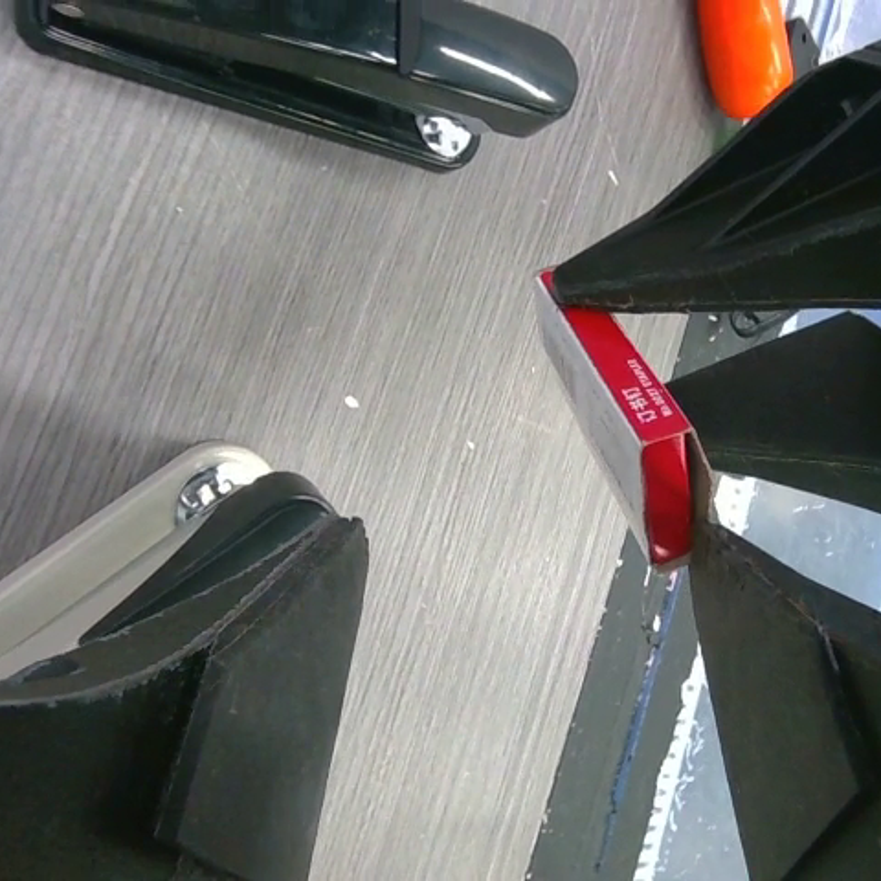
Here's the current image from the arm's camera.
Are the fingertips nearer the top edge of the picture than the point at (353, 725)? yes
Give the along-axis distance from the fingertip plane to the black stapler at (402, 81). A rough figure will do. approx. 13 centimetres
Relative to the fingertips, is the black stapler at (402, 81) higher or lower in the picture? higher
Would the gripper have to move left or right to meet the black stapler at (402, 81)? left
